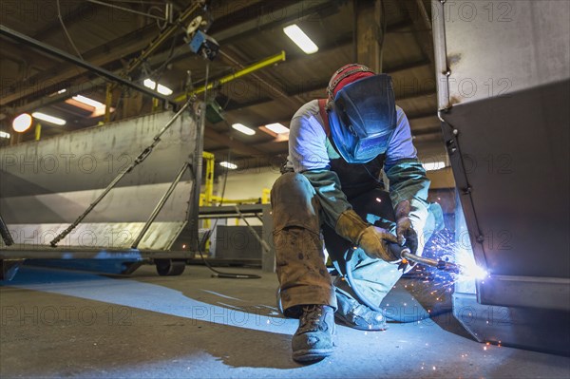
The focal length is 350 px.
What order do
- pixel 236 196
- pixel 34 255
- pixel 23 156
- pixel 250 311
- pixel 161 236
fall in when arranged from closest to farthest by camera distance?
pixel 250 311, pixel 34 255, pixel 161 236, pixel 23 156, pixel 236 196

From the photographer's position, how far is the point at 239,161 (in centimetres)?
1234

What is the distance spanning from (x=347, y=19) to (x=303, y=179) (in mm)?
4227

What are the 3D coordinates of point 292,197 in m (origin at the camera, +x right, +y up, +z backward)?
(0.02, -0.02, -1.07)

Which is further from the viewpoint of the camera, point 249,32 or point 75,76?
point 75,76

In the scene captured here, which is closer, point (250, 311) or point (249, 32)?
point (250, 311)

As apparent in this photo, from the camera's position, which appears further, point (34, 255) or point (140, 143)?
point (140, 143)

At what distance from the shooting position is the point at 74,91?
20.3 ft

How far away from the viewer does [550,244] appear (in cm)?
83

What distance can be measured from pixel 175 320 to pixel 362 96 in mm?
959

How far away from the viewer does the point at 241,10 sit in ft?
14.6

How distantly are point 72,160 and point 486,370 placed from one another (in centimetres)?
397

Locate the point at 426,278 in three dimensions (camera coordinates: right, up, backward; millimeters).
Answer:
(966, -611, -2391)

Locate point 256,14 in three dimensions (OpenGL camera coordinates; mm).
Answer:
(-355, 2212, -4418)

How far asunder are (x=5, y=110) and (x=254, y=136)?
211 inches

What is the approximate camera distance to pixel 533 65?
750 mm

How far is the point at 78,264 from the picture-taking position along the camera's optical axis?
2.87m

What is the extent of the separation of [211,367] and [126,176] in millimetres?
2838

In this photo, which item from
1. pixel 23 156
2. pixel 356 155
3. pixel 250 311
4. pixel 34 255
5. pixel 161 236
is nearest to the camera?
pixel 356 155

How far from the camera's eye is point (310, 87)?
6.54 m

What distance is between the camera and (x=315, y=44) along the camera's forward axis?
5.07 meters

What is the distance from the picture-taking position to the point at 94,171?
3465 mm

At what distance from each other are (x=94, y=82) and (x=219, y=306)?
5.68 metres
